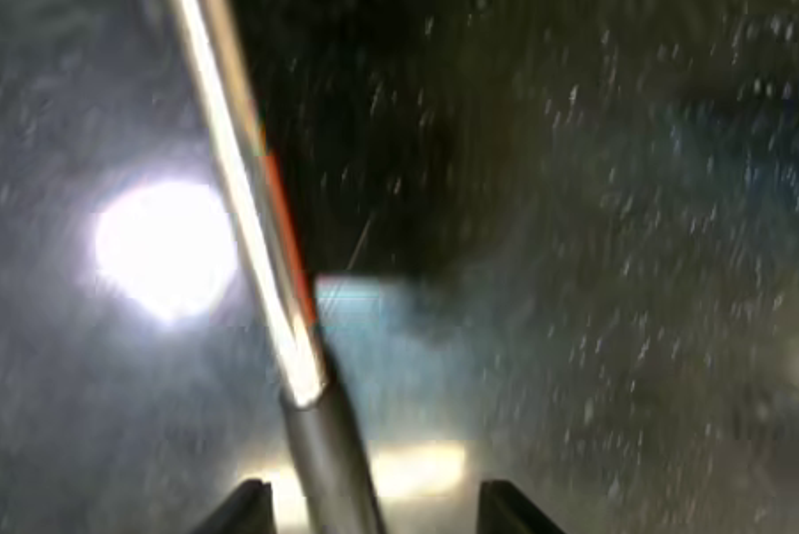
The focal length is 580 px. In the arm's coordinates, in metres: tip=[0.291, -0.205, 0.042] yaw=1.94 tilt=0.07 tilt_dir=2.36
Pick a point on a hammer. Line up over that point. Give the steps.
Hammer: pixel (277, 306)
Where the gripper would land: (370, 373)
Error right in the picture: about -0.020 m
Error up in the picture: about 0.018 m
Picture right, in the arm's axes = (cos(yaw), sin(yaw)) = (cos(1.94), sin(1.94)) = (-0.361, 0.933)
Picture up, in the arm's axes = (-sin(yaw), cos(yaw)) = (-0.933, -0.361)
Move = error right * picture right + error up * picture up = -0.020 * (-0.361, 0.933) + 0.018 * (-0.933, -0.361) = (-0.010, -0.025) m
Target = tip + move = (0.291, -0.205) + (-0.010, -0.025) = (0.281, -0.230) m
Length of the move = sqrt((-0.010)^2 + (-0.025)^2) = 0.027 m
Already lined up (within 0.02 m)? 0.027 >= 0.02, so no
